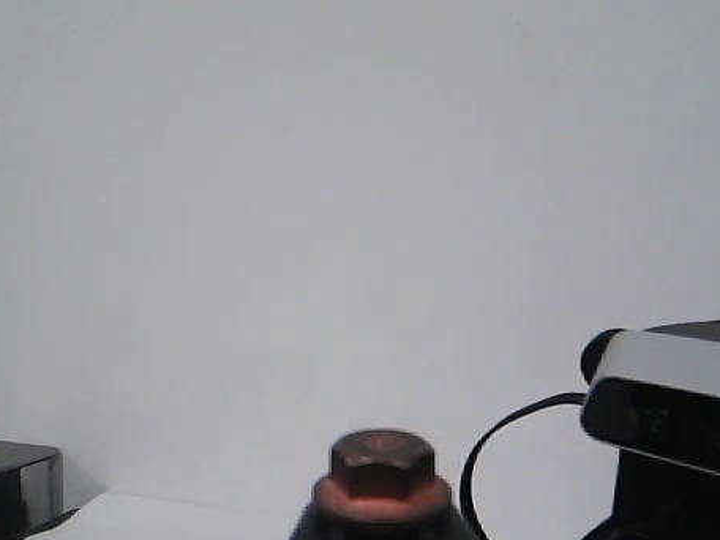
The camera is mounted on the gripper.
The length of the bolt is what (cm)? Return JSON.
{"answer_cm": 1.5}
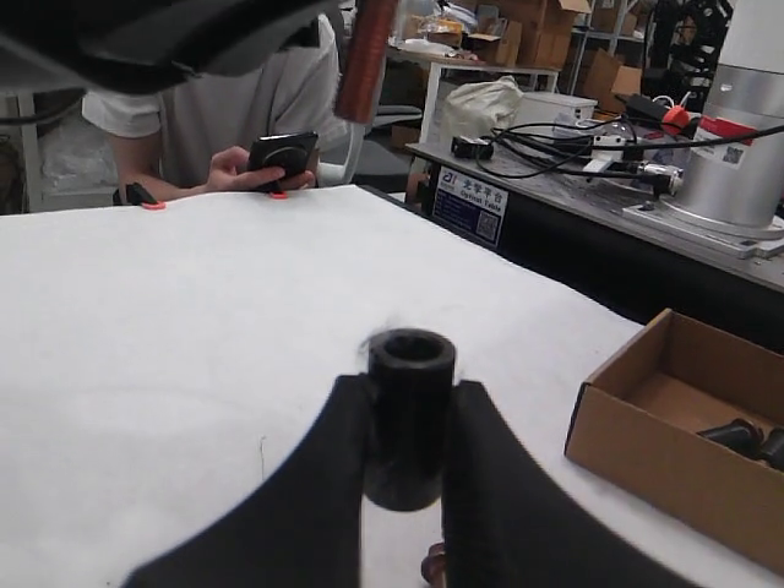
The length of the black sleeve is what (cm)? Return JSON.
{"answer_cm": 3.6}
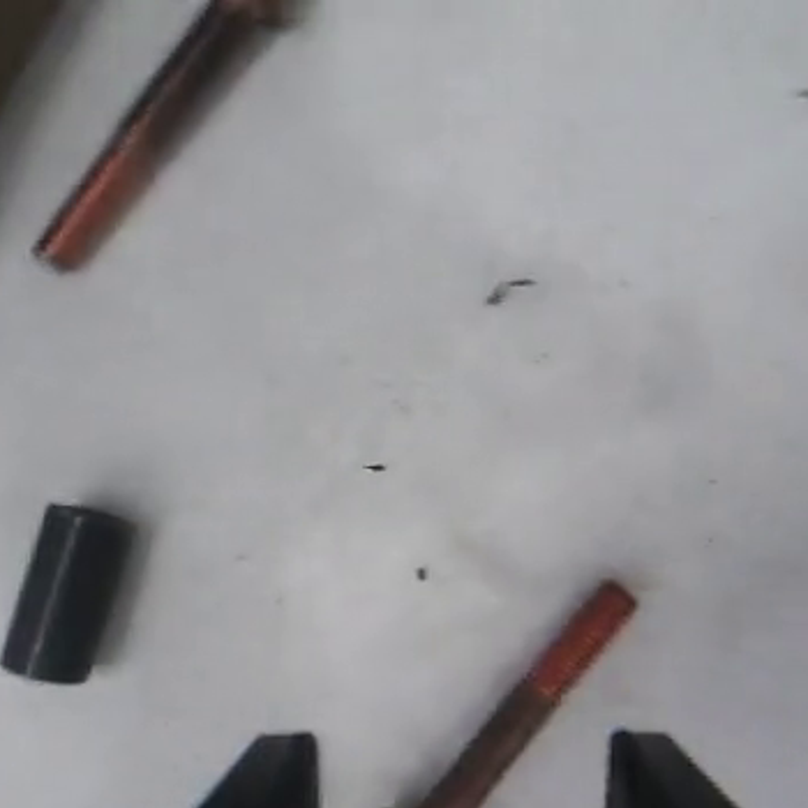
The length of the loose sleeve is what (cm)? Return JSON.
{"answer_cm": 3.4}
